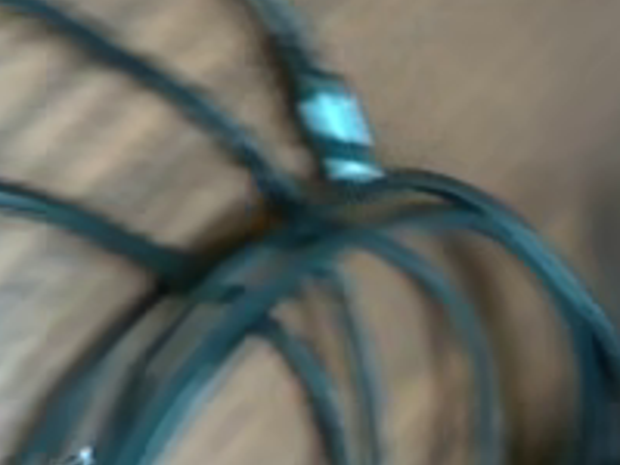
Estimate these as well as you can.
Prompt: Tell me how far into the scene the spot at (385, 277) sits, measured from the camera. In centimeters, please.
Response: 24.8

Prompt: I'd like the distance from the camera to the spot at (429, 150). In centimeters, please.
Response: 25.5

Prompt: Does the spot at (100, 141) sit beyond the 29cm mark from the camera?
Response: Nope

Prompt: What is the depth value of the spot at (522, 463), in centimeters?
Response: 30.3

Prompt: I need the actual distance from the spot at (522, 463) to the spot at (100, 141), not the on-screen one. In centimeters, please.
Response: 17.2

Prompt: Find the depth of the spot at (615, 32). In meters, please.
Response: 0.311

